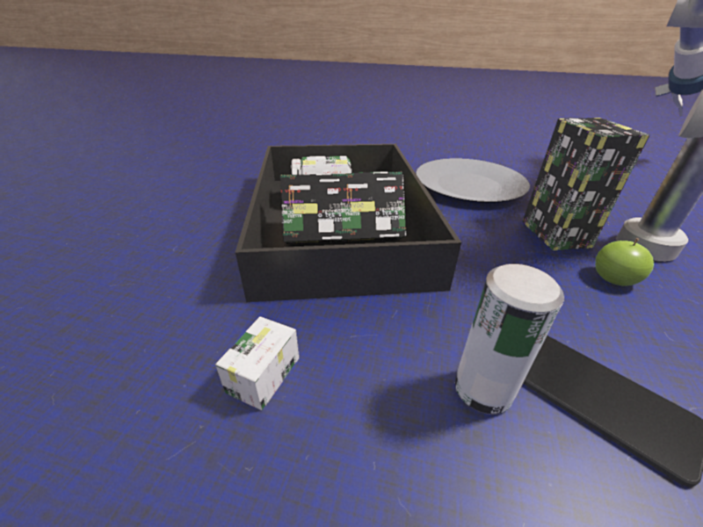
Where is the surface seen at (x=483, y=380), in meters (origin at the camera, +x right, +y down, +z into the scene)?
(0.110, 0.098, 0.287)

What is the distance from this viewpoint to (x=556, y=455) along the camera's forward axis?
283 mm

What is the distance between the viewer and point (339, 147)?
0.699 m

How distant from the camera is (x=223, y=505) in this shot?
0.825 feet

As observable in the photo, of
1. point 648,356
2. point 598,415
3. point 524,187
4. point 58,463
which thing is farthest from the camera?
point 524,187

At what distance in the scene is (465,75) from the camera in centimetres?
203.4

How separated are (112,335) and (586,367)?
0.501 m

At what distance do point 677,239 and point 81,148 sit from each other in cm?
125.3

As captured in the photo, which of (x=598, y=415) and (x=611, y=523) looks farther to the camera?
(x=598, y=415)

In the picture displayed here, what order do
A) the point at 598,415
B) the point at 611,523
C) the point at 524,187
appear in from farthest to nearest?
1. the point at 524,187
2. the point at 598,415
3. the point at 611,523

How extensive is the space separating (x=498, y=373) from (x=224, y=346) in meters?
0.271

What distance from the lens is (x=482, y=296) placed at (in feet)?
0.869

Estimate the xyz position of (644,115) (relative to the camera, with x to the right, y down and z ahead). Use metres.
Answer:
(1.081, -0.546, 1.273)

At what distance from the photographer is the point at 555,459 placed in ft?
0.920

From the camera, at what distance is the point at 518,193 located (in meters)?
0.656

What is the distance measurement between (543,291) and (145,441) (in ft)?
1.105

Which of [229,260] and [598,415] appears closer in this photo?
[598,415]

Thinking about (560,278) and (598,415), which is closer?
(598,415)

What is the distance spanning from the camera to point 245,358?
0.304m

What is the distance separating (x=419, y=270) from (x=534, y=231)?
0.887 feet

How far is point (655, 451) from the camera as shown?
278 millimetres

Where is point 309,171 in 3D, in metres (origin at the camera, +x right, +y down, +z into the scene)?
(-0.071, -0.156, 0.586)

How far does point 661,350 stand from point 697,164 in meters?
0.255
